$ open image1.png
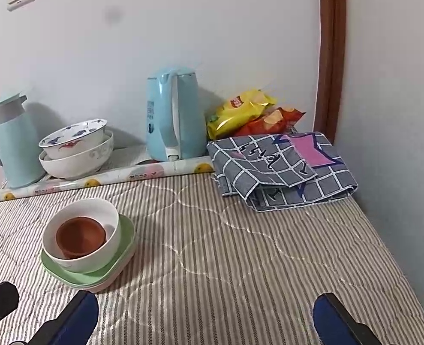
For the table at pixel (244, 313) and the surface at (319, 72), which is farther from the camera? The surface at (319, 72)
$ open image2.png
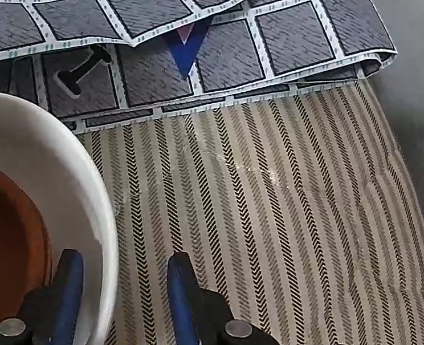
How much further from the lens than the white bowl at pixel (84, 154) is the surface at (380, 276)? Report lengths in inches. 2.4 in
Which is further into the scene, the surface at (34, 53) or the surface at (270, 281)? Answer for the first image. The surface at (34, 53)
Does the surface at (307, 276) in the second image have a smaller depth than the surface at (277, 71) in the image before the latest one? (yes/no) Yes
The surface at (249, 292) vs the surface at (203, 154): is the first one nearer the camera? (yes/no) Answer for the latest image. Yes
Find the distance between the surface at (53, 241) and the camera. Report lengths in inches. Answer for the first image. 12.7 in
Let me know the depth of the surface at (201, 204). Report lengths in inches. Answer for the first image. 19.1 in
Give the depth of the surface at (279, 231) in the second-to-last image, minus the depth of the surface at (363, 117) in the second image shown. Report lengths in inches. 8.7 in
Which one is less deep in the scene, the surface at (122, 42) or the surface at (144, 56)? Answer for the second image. The surface at (122, 42)
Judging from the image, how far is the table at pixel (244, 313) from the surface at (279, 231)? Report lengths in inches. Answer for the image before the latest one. 6.4 in
